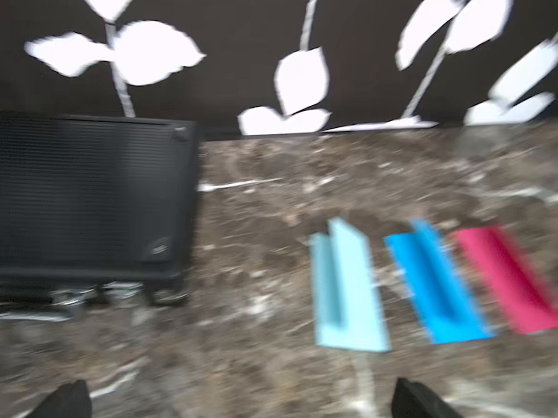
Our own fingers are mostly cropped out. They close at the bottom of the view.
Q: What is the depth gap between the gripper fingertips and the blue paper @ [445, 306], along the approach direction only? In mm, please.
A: 188 mm.
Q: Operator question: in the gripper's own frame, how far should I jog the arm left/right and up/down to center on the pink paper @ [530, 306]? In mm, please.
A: Right: 302 mm and down: 139 mm.
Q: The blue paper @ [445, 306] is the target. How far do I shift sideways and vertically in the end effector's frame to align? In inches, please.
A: Right: 8.2 in and down: 5.3 in.
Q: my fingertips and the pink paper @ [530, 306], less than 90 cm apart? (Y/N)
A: Y.
